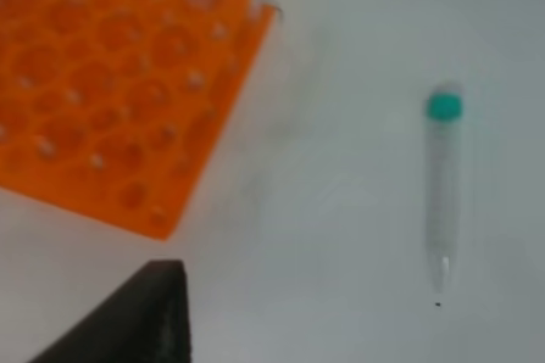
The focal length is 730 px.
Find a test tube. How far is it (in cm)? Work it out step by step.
Pixel: (443, 180)
Edges: (444, 84), (444, 289)
Size in pixels = 289 - 84 = 205 px
Actual size ≈ 12.7 cm
Distance = focal length · actual size / size in pixels = 730 · 12.7 / 205 = 45.2 cm
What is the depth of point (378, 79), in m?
0.466
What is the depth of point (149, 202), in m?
0.405
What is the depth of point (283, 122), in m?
0.459
